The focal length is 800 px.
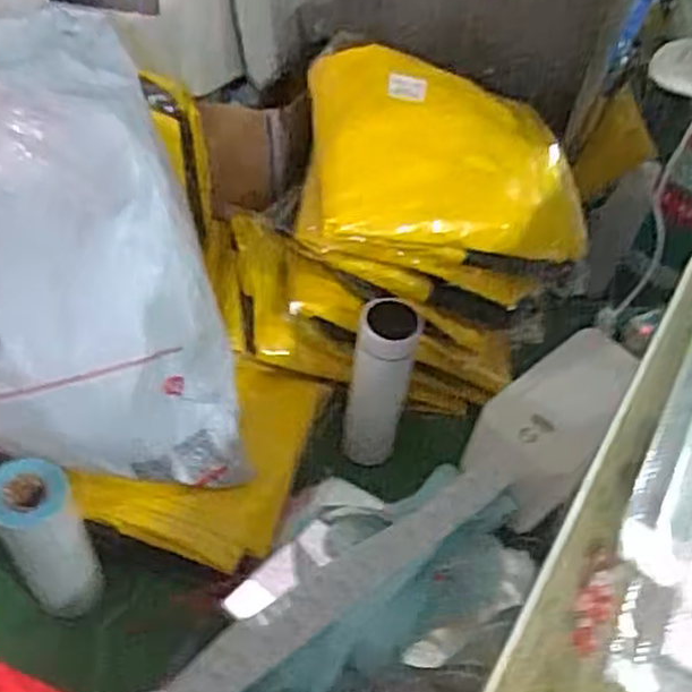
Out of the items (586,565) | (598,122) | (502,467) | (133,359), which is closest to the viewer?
(586,565)

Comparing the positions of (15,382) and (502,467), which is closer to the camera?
(15,382)

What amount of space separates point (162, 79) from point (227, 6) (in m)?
0.104

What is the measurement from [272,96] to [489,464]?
1.741 feet

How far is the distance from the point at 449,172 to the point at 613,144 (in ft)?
1.247

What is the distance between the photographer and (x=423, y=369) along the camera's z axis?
1.019m

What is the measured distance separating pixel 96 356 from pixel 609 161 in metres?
0.737

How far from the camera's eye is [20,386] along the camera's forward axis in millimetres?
759

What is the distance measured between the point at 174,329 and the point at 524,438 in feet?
1.303

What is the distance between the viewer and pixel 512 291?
921 millimetres

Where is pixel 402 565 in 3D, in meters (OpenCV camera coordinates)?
(0.059, 0.235, 0.810)

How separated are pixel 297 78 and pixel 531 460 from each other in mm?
546

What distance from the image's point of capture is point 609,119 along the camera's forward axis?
1113 millimetres

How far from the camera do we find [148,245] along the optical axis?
0.796 m

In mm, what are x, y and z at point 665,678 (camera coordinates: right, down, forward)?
(160, 168, 377)

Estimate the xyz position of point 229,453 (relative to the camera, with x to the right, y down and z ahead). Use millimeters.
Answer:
(-129, 124, 865)

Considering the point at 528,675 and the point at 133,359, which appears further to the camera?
the point at 133,359

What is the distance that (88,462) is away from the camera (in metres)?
0.809

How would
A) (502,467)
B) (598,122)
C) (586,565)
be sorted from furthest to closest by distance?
(598,122) → (502,467) → (586,565)

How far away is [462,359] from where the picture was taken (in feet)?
3.291

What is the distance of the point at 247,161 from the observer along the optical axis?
1096 millimetres

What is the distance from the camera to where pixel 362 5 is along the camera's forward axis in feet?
3.715
